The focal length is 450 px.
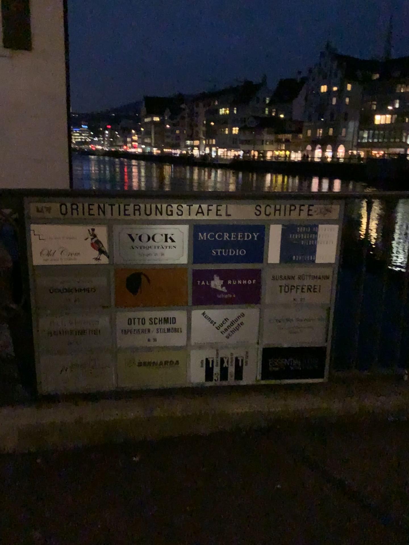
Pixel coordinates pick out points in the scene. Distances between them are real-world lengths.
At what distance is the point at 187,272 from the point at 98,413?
780 millimetres

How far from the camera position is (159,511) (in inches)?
67.2

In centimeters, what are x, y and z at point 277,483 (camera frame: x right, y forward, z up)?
(30, 184, -88)

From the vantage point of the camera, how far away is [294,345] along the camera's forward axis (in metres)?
2.23

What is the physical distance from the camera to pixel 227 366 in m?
2.22

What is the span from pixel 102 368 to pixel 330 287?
1.15m

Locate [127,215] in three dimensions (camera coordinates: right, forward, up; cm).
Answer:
(-33, 198, 23)

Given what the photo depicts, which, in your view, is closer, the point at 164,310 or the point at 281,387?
the point at 164,310

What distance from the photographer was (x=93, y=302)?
2.05 m

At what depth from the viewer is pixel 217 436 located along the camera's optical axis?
6.98 ft

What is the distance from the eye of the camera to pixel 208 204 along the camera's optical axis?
2.03 meters

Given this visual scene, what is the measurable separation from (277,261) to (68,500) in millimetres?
1323

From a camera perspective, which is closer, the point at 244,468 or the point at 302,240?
the point at 244,468

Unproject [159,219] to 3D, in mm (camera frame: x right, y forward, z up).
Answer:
(-193, 1990, 208)

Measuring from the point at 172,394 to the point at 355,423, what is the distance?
91 centimetres

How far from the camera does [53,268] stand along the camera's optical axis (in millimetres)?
1981

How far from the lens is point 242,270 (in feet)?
6.88

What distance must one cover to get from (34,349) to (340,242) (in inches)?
59.2

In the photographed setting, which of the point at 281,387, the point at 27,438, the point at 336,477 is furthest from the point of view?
the point at 281,387

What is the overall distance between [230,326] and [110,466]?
812mm

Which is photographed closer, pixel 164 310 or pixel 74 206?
pixel 74 206

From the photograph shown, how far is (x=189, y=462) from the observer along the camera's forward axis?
1964 millimetres

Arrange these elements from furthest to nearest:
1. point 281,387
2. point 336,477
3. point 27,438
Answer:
point 281,387 > point 27,438 > point 336,477
